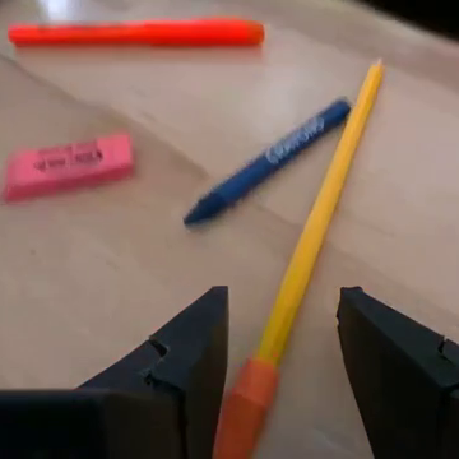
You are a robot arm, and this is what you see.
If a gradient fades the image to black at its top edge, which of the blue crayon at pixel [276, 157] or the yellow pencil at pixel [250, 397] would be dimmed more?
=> The blue crayon
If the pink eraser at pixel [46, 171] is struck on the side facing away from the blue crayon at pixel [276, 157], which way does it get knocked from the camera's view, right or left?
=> Right
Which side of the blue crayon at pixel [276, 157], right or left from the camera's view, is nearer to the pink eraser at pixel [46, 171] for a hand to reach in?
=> Left
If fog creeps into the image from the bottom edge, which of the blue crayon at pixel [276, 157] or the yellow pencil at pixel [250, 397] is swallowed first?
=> The yellow pencil
